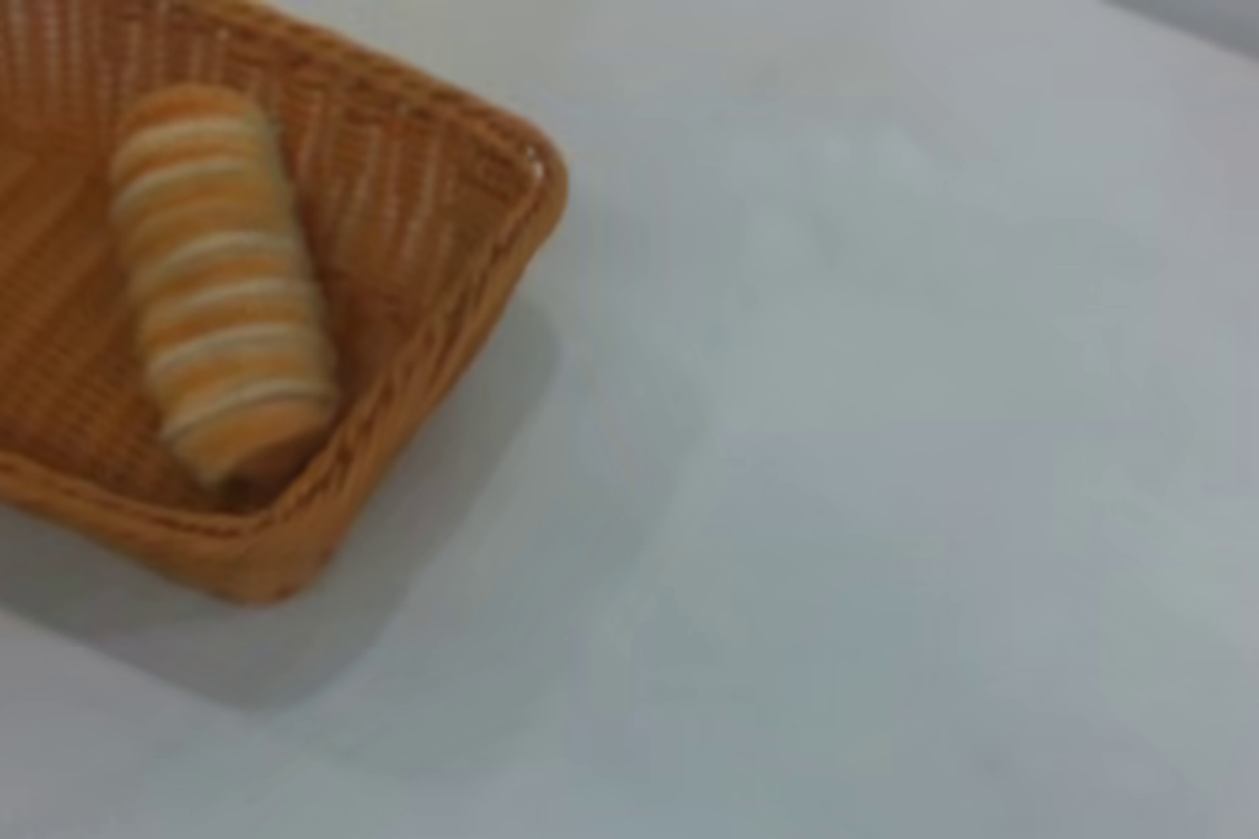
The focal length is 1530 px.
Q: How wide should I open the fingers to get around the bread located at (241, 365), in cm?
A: 6.0 cm
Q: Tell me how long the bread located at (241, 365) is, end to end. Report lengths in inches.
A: 5.7 in
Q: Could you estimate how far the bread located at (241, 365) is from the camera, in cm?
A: 50.3 cm
